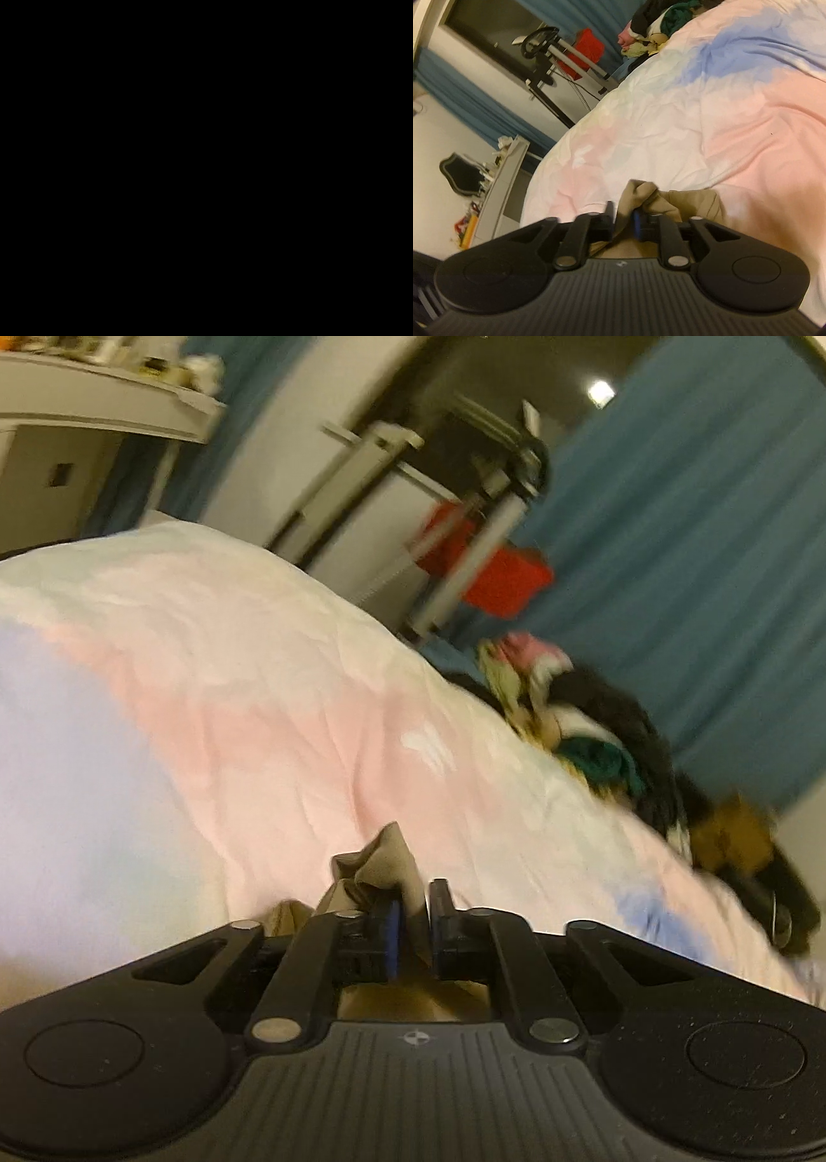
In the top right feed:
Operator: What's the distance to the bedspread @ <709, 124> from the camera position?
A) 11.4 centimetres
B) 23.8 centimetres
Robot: B) 23.8 centimetres
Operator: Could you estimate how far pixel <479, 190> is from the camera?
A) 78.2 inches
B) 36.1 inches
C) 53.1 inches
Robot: C) 53.1 inches
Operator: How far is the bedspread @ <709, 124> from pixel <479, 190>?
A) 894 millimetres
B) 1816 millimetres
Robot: B) 1816 millimetres
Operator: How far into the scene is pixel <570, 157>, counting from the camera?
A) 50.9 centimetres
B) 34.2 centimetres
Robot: A) 50.9 centimetres
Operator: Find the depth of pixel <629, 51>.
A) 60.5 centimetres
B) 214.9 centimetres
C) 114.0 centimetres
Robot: C) 114.0 centimetres
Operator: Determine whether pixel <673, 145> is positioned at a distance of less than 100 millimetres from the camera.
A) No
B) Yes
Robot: A) No
